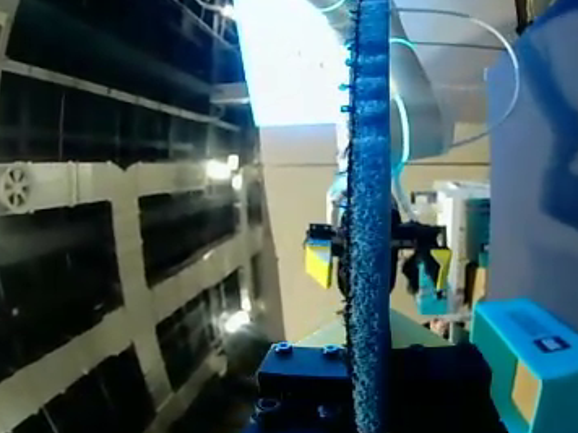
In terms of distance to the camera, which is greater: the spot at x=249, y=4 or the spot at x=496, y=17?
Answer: The spot at x=496, y=17
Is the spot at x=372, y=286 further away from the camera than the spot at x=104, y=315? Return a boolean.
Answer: False
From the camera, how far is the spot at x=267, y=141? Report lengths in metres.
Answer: About 2.36 m
